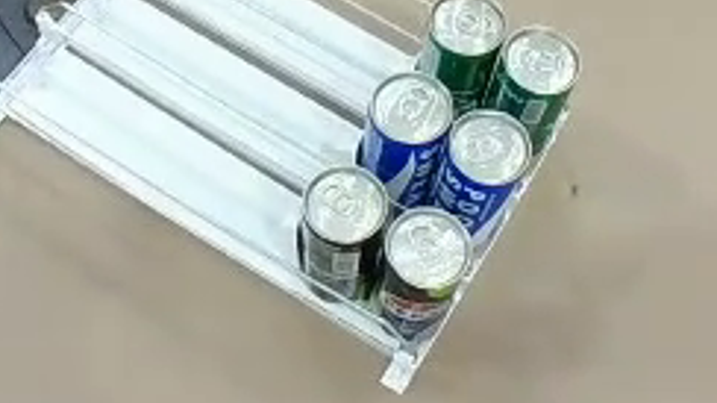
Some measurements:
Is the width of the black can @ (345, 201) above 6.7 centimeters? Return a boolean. False
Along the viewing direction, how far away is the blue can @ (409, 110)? 64.7 centimeters
